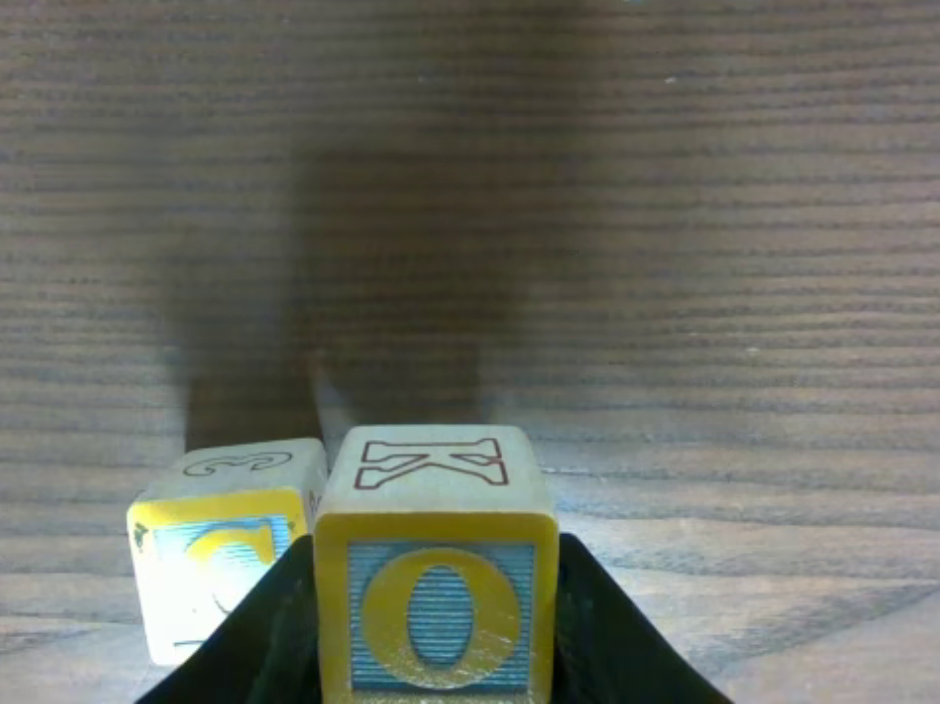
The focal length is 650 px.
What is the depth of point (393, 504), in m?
0.078
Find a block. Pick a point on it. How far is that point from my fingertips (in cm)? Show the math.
Where the fingertips would meet: pixel (415, 576), depth ≈ 9.5 cm
Block: pixel (433, 532), depth ≈ 7.6 cm
Ahead = object depth - fingertip depth = 7.6 - 9.5 = -1.9 cm
Right of the fingertips ≈ 0.2 cm
Down from the fingertips ≈ -1.2 cm
Total distance = √(ahead² + right² + down²) = √((-1.9)² + 0.2² + (-1.2)²) = 2.3 cm
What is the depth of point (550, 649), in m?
0.076
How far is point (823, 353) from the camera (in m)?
0.137
